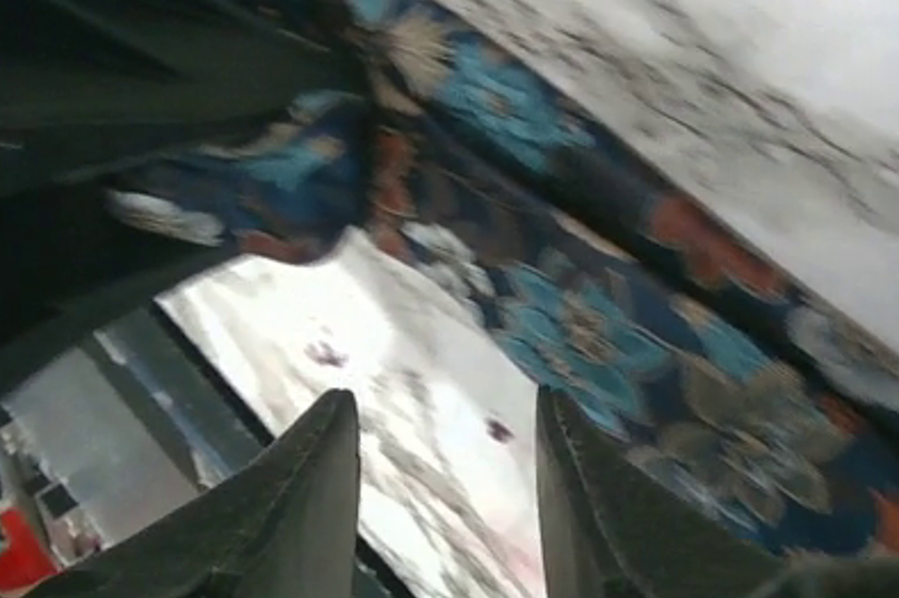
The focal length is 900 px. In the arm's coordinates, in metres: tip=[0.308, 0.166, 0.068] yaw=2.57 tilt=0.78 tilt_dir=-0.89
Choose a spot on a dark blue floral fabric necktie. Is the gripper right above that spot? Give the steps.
Dark blue floral fabric necktie: pixel (742, 396)
Where the gripper would land: (606, 287)
Offset right in the picture ≈ 0.032 m
Offset up in the picture ≈ -0.009 m
Picture right, in the arm's axes = (cos(yaw), sin(yaw)) = (cos(2.57), sin(2.57)) = (-0.841, 0.541)
Picture up, in the arm's axes = (-sin(yaw), cos(yaw)) = (-0.541, -0.841)
Move = offset right * picture right + offset up * picture up = 0.032 * (-0.841, 0.541) + (-0.009) * (-0.541, -0.841) = (-0.022, 0.025) m
New position = tip + move = (0.308, 0.166) + (-0.022, 0.025) = (0.286, 0.191) m
Length of the move = sqrt((-0.022)^2 + 0.025^2) = 0.033 m
Lined up (within 0.02 m)? 0.033 >= 0.02, so no
